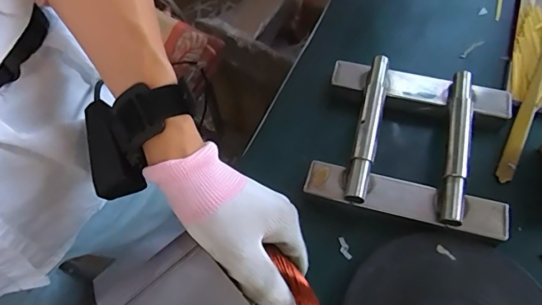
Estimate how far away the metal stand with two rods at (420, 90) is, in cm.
45.1
